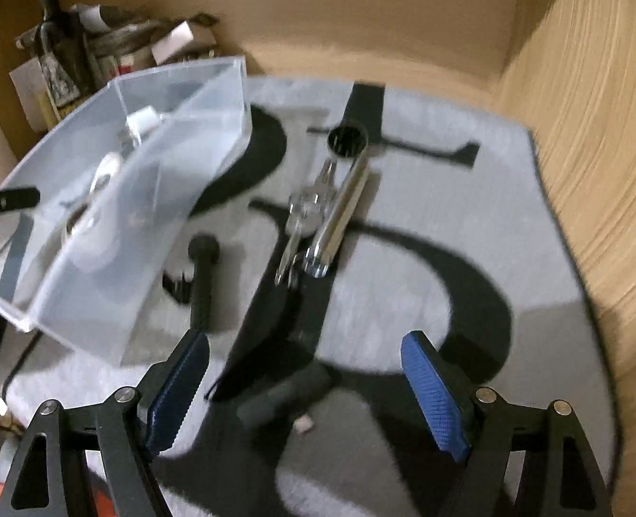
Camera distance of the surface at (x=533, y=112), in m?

0.231

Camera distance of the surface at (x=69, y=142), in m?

0.184

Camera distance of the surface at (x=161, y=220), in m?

0.163

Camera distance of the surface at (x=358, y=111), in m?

0.289

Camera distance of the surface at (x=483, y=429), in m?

0.057

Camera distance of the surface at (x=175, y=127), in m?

0.149

